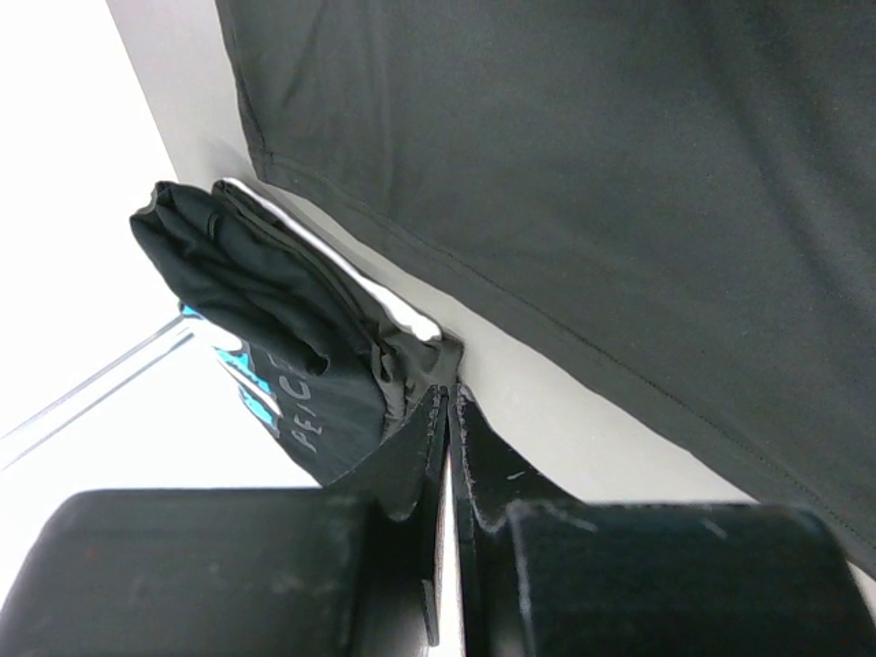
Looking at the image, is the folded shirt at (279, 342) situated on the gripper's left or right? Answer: Left
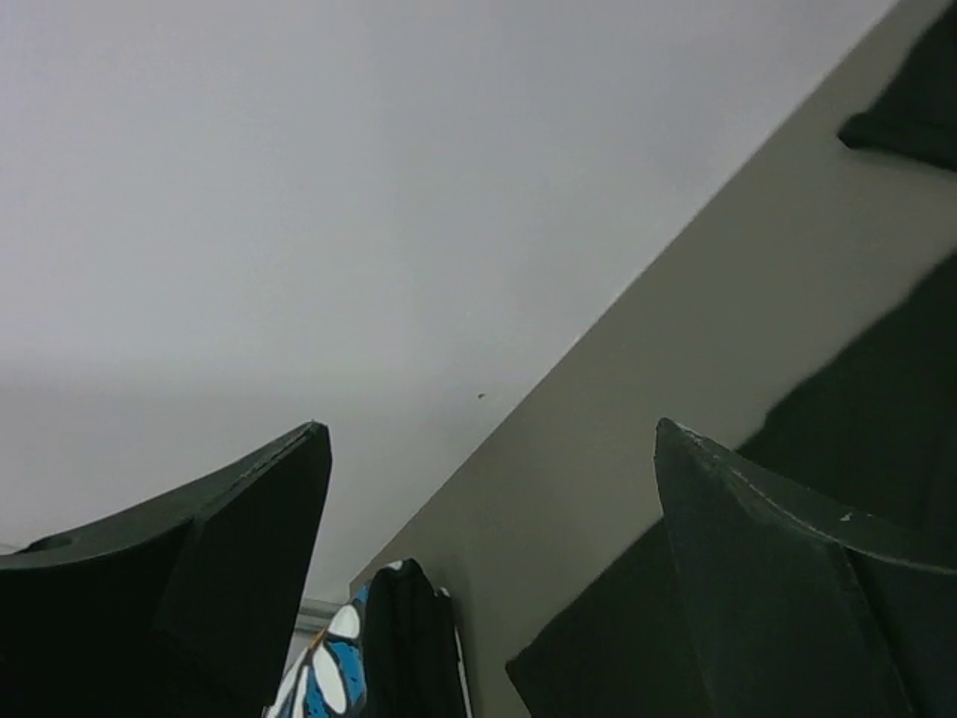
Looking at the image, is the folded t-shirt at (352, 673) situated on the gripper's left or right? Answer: Left
